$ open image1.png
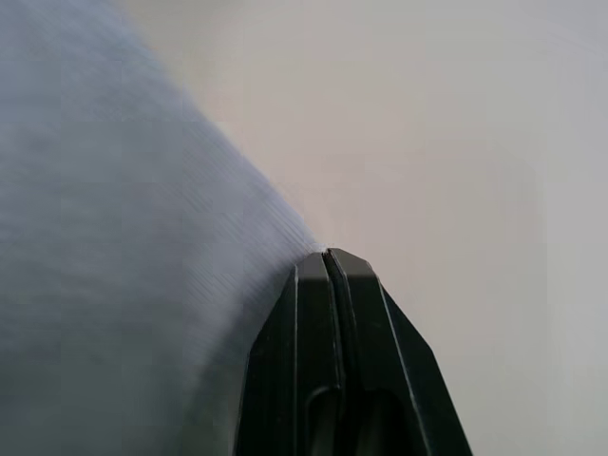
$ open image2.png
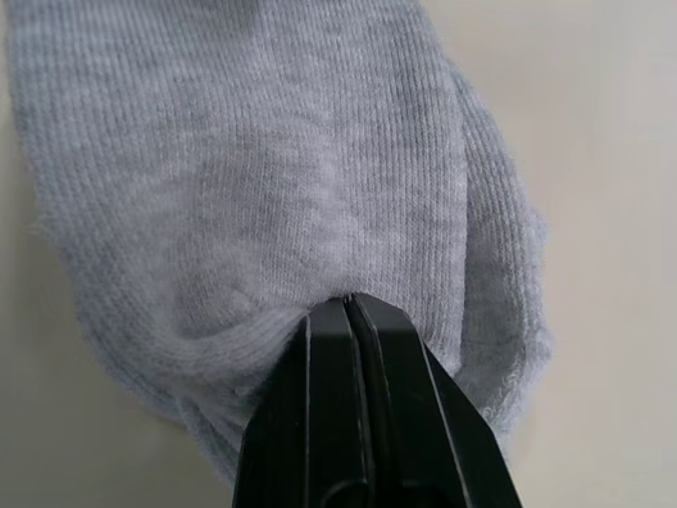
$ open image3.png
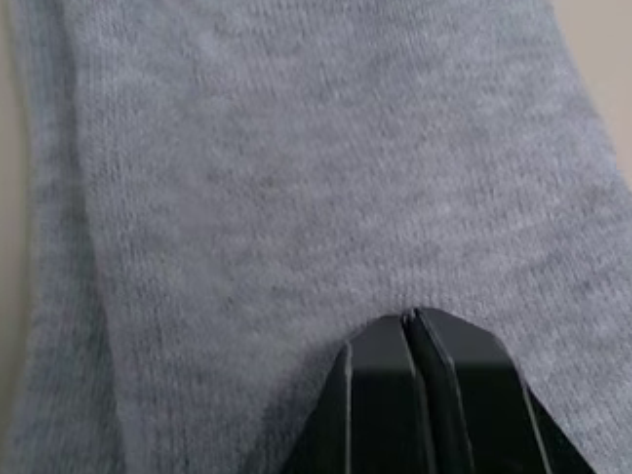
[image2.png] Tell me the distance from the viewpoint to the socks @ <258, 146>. 0.098m
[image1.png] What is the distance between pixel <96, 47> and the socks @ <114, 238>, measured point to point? 0.052m
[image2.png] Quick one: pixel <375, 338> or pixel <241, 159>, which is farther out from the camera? pixel <241, 159>
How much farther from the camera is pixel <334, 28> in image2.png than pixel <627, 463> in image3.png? 0.024m
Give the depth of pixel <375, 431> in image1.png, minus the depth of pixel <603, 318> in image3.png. -0.036m
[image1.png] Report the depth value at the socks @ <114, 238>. 0.082m
